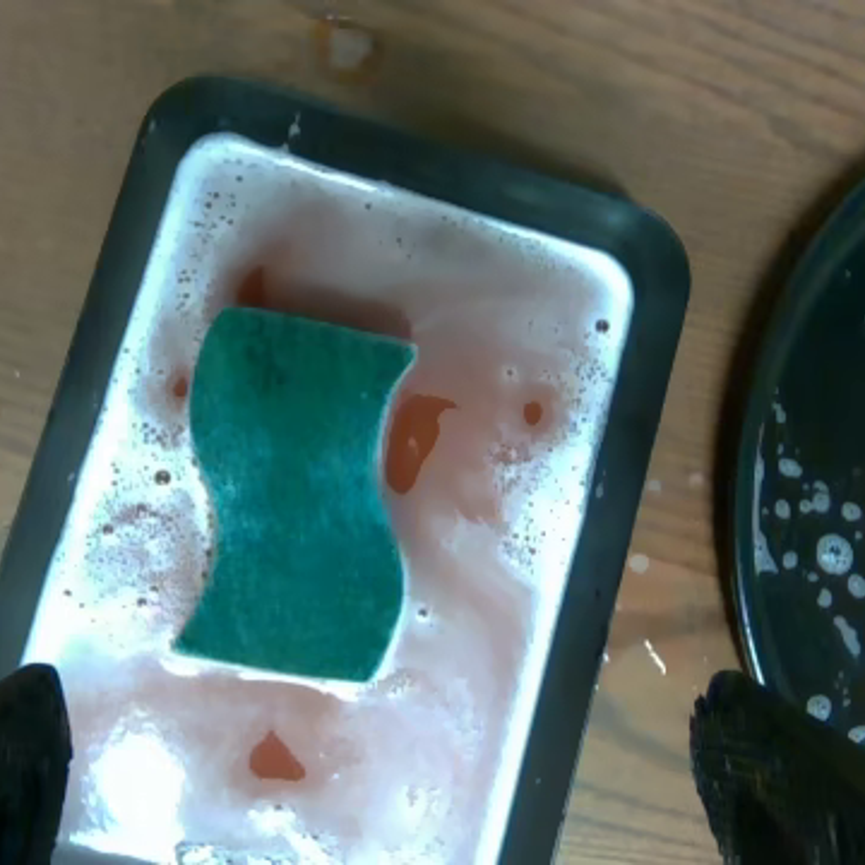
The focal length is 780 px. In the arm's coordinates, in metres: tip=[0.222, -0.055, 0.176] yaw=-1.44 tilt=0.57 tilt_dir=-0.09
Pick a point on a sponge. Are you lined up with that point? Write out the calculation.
Sponge: at (294, 616)
Spot straight below the gripper: (308, 581)
Offset right in the image ≈ -0.005 m
Offset up in the image ≈ -0.012 m
Image right, in the arm's axes = (cos(yaw), sin(yaw)) = (cos(-1.44), sin(-1.44)) = (0.130, -0.991)
Image up, in the arm's axes = (-sin(yaw), cos(yaw)) = (0.991, 0.130)
Move = offset right * image right + offset up * image up = -0.005 * (0.130, -0.991) + (-0.012) * (0.991, 0.130) = (-0.013, 0.003) m
Target = tip + move = (0.222, -0.055) + (-0.013, 0.003) = (0.209, -0.052) m
Length of the move = sqrt((-0.013)^2 + 0.003^2) = 0.013 m
Lined up (within 0.02 m)? 0.013 < 0.02, so yes
